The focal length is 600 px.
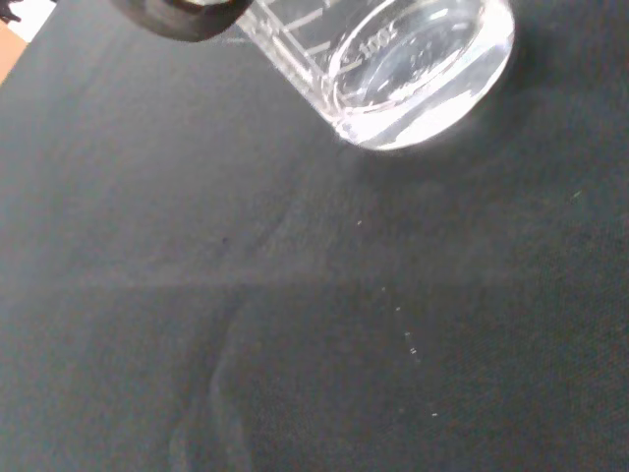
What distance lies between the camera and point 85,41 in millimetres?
471

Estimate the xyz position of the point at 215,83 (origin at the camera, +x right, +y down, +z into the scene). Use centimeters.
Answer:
(-4.9, -7.5, 29.1)

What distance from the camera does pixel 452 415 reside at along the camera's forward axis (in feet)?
0.42

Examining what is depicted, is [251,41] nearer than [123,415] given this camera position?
No

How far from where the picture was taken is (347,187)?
0.625 ft

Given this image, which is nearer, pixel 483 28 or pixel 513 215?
pixel 513 215

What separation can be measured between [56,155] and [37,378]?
174 millimetres

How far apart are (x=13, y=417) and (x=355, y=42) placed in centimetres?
19.4

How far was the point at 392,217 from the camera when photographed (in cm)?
17.2

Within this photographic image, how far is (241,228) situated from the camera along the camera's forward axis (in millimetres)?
214

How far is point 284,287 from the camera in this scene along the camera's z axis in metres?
0.18

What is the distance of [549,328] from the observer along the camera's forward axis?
0.13 metres

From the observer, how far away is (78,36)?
1.625 ft

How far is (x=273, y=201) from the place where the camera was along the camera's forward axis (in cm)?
21.1

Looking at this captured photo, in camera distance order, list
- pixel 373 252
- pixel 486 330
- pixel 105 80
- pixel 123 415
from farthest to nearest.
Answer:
1. pixel 105 80
2. pixel 123 415
3. pixel 373 252
4. pixel 486 330

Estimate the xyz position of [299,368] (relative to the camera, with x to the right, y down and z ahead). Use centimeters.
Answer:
(-0.5, 3.6, 16.3)

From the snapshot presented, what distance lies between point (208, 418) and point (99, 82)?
0.969 feet

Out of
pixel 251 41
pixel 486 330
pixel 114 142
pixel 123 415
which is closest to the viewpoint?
pixel 486 330

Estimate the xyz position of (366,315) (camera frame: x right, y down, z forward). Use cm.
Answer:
(1.3, 2.1, 15.8)

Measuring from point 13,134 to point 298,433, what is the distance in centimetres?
40.0

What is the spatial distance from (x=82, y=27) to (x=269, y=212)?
0.38 meters

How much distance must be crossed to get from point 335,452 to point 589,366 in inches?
2.35
